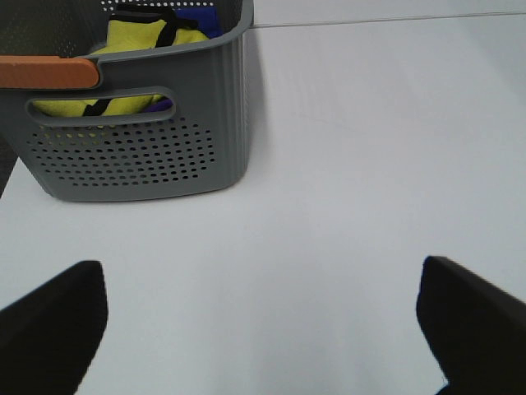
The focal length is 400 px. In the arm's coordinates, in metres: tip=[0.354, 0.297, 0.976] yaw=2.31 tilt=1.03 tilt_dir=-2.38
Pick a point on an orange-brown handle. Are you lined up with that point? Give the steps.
Orange-brown handle: pixel (45, 73)
Where the gripper would land, going straight down: below the picture
Error right in the picture ~ -0.152 m
Error up in the picture ~ 0.185 m
Picture right, in the arm's axes = (cos(yaw), sin(yaw)) = (cos(2.31), sin(2.31)) = (-0.674, 0.739)
Picture up, in the arm's axes = (-sin(yaw), cos(yaw)) = (-0.739, -0.674)
Move = error right * picture right + error up * picture up = -0.152 * (-0.674, 0.739) + 0.185 * (-0.739, -0.674) = (-0.034, -0.237) m
Target = tip + move = (0.354, 0.297) + (-0.034, -0.237) = (0.320, 0.060) m
Length of the move = sqrt((-0.034)**2 + (-0.237)**2) = 0.239 m
Lined up (within 0.02 m)? 0.239 >= 0.02, so no
